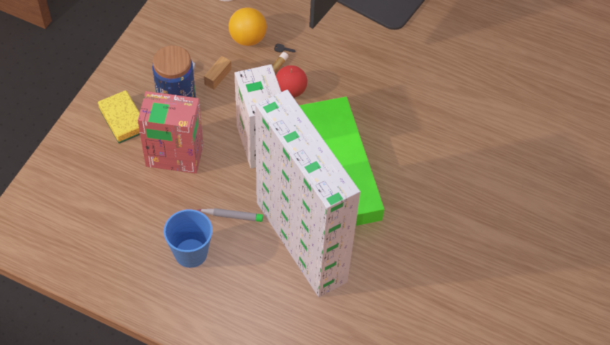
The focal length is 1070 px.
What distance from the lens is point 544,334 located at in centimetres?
178.6

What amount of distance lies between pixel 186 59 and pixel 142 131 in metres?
0.162

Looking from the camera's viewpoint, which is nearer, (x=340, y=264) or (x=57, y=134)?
(x=340, y=264)

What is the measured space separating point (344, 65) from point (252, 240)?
421 millimetres

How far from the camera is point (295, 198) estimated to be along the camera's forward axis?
1.677 m

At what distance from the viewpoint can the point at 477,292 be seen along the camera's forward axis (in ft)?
5.981

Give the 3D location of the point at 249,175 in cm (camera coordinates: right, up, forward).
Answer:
(-10.1, -0.5, 193.5)

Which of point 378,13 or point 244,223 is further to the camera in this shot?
point 378,13

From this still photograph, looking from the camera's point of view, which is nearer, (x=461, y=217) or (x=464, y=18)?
(x=461, y=217)

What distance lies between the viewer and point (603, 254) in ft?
6.136

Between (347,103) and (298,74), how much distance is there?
10.7 centimetres

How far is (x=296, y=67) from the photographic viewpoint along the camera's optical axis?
200.2cm

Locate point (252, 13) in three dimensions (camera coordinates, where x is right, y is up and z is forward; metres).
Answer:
(-0.099, 0.303, 2.043)

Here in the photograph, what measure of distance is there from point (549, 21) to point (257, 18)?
0.588 m

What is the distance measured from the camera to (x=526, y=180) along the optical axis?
194.6 centimetres

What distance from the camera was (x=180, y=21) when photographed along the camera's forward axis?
212.0 centimetres

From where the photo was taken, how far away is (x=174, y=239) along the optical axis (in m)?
1.827
